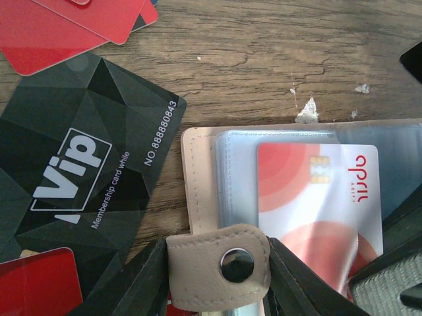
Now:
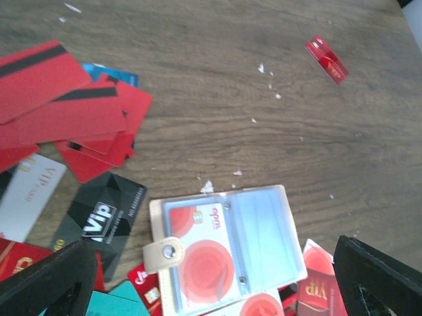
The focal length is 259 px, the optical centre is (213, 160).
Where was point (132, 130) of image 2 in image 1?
out of view
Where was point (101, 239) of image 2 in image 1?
[77, 219]
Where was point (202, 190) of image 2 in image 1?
[297, 117]
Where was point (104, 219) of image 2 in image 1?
[84, 171]
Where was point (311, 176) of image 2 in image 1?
out of view
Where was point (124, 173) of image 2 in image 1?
[132, 62]
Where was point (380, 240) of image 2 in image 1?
out of view
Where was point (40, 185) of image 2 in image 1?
out of view
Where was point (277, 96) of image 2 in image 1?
out of view
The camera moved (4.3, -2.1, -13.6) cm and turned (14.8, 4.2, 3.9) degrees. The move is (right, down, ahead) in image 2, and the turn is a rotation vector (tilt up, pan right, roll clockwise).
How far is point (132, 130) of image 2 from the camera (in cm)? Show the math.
Match in image 1: out of view, so can't triangulate
Depth by eye ≈ 25.2 cm
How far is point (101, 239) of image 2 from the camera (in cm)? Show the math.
Match in image 1: (77, 219)
Lens distortion: small
With the camera's turn undone = (77, 219) rotated by (-14.8, -4.2, -3.9) degrees = (43, 312)
Disparity in y = 312 − 239 = 73 px
Pixels from centre = 312 − 160 = 152 px
Depth = (focal length × move down − pixels from centre × move ahead) ÷ disparity = (259 × (-2.1) − 152 × (-13.6)) ÷ 73 = (-543.9 − (-2067.2)) ÷ 73 = 1523.3 ÷ 73 = 20.9 cm
